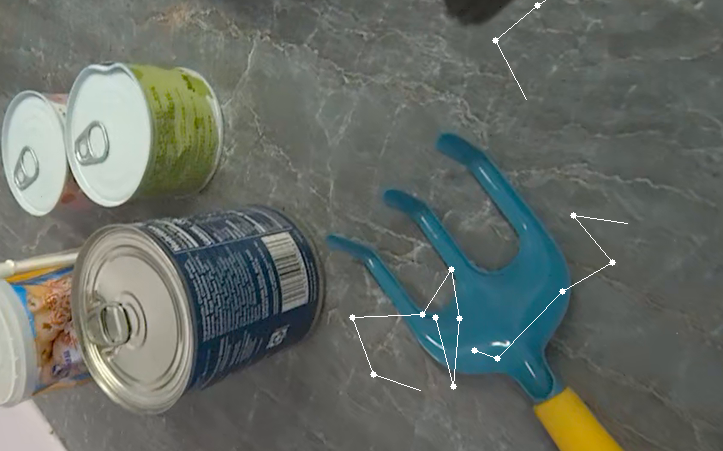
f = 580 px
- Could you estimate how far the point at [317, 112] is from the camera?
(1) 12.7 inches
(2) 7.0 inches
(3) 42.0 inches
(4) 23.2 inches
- (1) 12.7 inches
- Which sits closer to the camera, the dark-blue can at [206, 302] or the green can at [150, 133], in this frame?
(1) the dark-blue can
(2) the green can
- (1) the dark-blue can
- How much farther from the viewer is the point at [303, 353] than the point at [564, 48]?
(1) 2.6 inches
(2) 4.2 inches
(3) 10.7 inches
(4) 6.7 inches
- (1) 2.6 inches
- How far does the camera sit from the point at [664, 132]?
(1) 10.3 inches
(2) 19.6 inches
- (1) 10.3 inches
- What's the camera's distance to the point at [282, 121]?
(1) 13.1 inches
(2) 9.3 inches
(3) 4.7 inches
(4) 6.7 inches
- (1) 13.1 inches
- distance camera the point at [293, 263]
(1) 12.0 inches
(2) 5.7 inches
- (1) 12.0 inches
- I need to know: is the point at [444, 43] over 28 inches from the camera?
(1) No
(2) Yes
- (1) No
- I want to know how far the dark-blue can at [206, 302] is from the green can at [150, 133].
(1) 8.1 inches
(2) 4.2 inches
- (2) 4.2 inches
